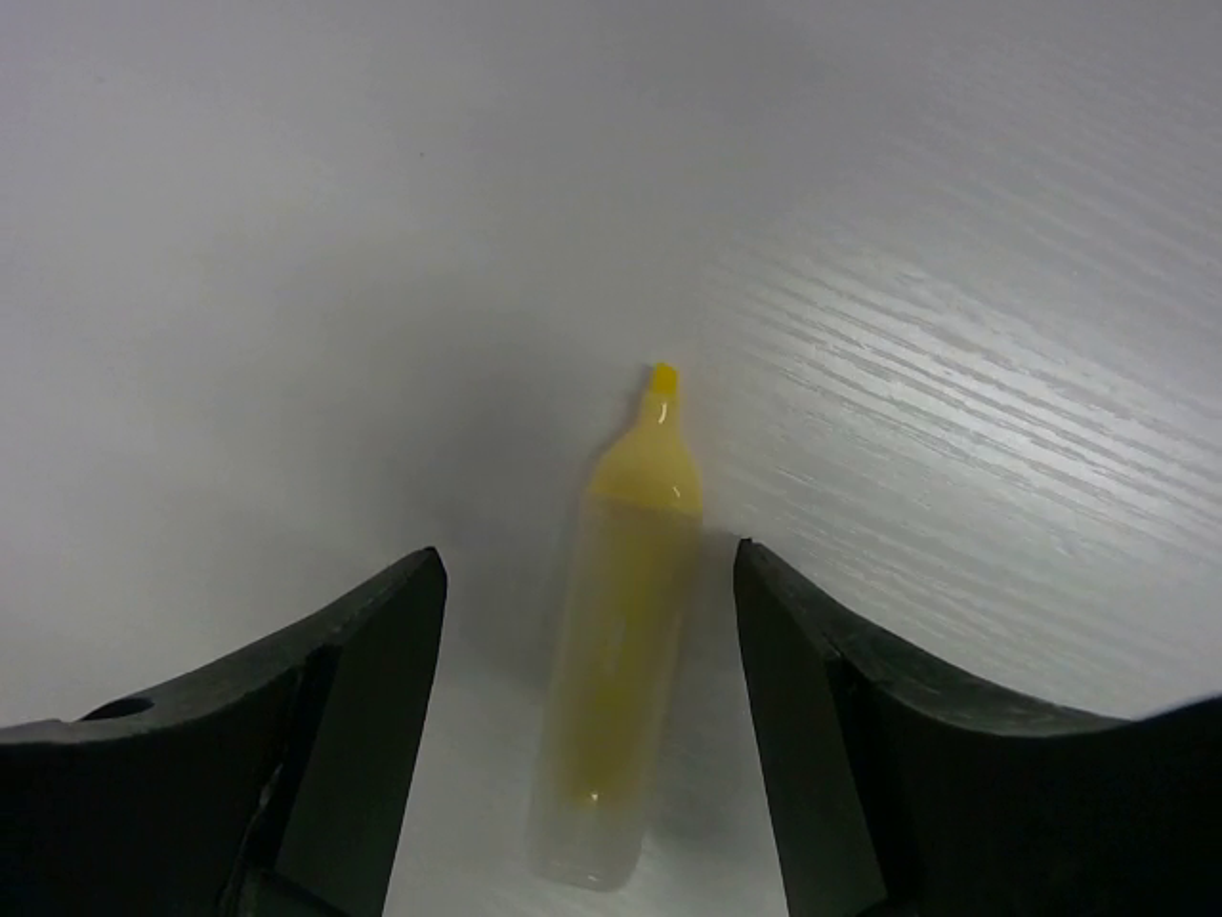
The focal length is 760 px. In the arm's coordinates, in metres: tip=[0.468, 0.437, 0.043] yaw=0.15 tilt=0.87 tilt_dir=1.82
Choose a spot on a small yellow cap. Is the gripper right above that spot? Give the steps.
Small yellow cap: at (663, 383)
Spot straight below the gripper: (588, 561)
Gap right in the image: about 0.015 m
Gap up in the image: about 0.034 m
Image right, in the arm's axes = (cos(yaw), sin(yaw)) = (cos(0.15), sin(0.15)) = (0.989, 0.149)
Image up, in the arm's axes = (-sin(yaw), cos(yaw)) = (-0.149, 0.989)
Move = gap right * image right + gap up * image up = 0.015 * (0.989, 0.149) + 0.034 * (-0.149, 0.989) = (0.010, 0.036) m
Goal = tip + move = (0.468, 0.437) + (0.010, 0.036) = (0.478, 0.473) m
Length of the move = sqrt(0.010^2 + 0.036^2) = 0.037 m
Lined up (within 0.02 m)? 0.037 >= 0.02, so no
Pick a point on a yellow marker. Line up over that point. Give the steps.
Yellow marker: at (638, 539)
Spot straight below the gripper: (588, 561)
Gap right in the image: about 0.011 m
Gap up in the image: about 0.004 m
Image right, in the arm's axes = (cos(yaw), sin(yaw)) = (cos(0.15), sin(0.15)) = (0.989, 0.149)
Image up, in the arm's axes = (-sin(yaw), cos(yaw)) = (-0.149, 0.989)
Move = gap right * image right + gap up * image up = 0.011 * (0.989, 0.149) + 0.004 * (-0.149, 0.989) = (0.010, 0.006) m
Goal = tip + move = (0.468, 0.437) + (0.010, 0.006) = (0.478, 0.443) m
Length of the move = sqrt(0.010^2 + 0.006^2) = 0.012 m
Already lined up (within 0.02 m)? 0.012 < 0.02, so yes
